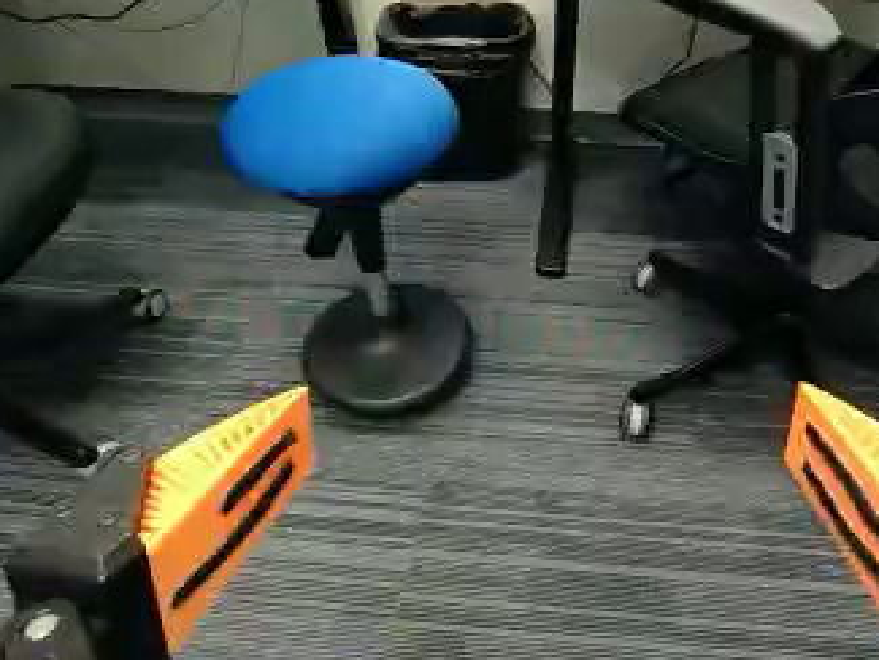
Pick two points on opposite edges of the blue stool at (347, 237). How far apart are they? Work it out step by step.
Actual size ~ 58.8 cm
Edge pixels: (336, 57), (358, 411)
Apparent size = sqrt((358 - 336)**2 + (411 - 57)**2) = 355 px
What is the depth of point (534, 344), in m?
1.320
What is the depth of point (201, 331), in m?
1.340
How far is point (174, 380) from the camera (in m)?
1.243
